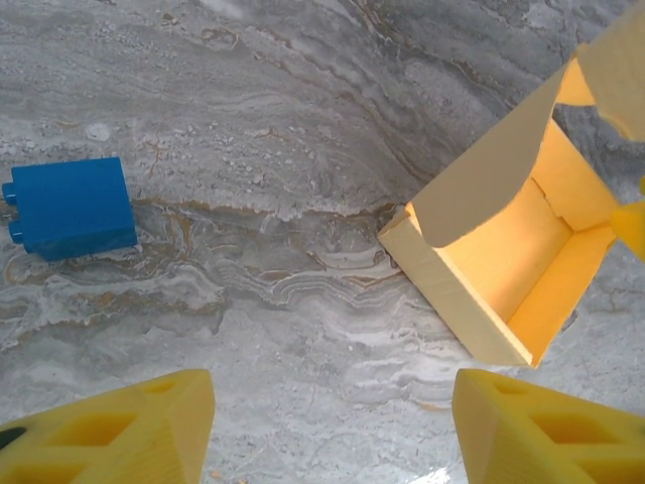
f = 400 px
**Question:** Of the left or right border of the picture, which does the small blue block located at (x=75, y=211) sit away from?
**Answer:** right

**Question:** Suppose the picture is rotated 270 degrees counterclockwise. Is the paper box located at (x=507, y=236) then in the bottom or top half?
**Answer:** bottom

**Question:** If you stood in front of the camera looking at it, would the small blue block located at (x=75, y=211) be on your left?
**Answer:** no

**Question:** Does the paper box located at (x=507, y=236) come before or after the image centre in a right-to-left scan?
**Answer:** before

